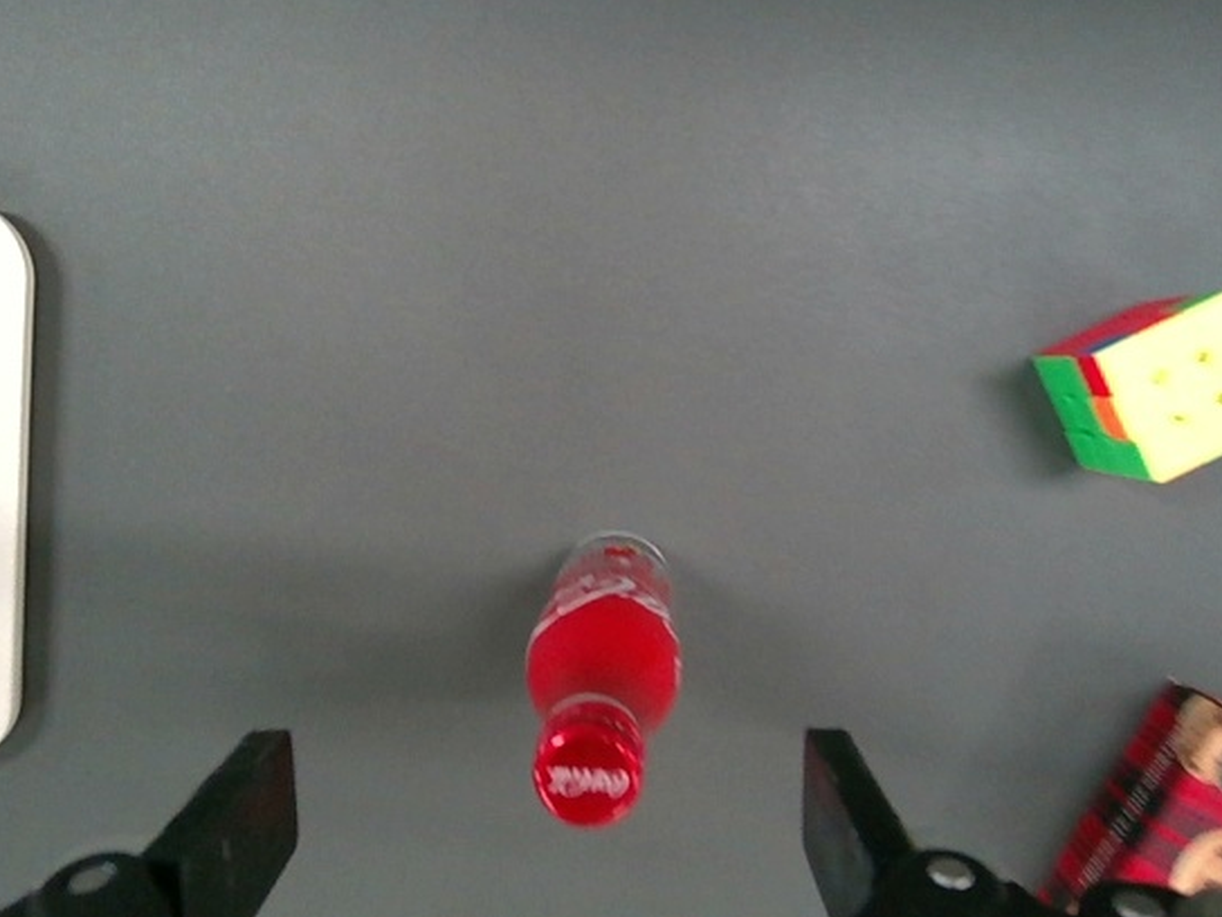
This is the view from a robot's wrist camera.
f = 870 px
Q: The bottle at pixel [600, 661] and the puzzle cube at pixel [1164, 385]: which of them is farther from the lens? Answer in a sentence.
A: That's the puzzle cube.
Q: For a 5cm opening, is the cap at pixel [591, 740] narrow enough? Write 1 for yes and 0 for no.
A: 1
